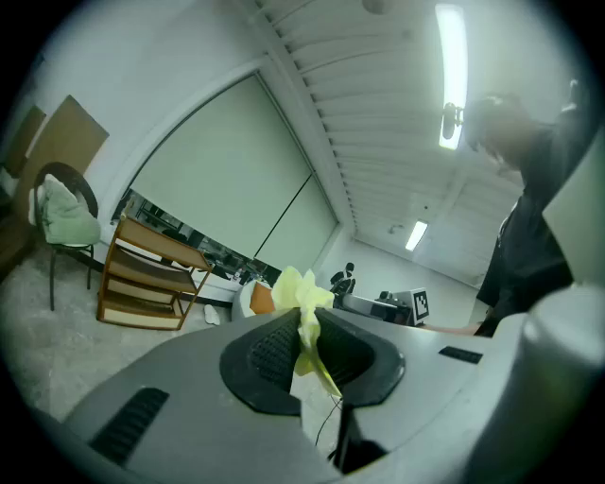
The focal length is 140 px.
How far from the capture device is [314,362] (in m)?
0.098

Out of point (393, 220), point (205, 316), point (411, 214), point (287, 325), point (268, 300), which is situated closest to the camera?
point (287, 325)

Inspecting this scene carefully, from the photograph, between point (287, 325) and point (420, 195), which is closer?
point (287, 325)

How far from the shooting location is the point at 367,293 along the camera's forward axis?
3656 mm

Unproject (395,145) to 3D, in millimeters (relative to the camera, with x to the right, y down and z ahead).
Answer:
(1194, -1248, 1491)

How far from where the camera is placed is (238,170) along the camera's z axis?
58.17 inches

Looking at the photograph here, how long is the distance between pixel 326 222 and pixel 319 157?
1.650 metres

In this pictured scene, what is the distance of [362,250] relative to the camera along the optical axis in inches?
166.74

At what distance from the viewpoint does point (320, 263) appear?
3.615m

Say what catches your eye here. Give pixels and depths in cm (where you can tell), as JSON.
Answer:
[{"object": "cloth", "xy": [303, 301], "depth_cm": 11.3}, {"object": "shelf", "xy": [142, 279]}]

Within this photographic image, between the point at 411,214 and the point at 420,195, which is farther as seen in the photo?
the point at 411,214

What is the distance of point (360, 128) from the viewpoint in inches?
61.51

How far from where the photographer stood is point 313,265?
3.668 m

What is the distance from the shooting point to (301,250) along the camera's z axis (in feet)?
9.868

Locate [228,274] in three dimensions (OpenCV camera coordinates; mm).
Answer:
(-1032, 472, 1770)

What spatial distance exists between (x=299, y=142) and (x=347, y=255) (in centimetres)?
341.4

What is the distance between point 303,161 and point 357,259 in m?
3.195

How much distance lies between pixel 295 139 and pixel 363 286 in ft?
12.630
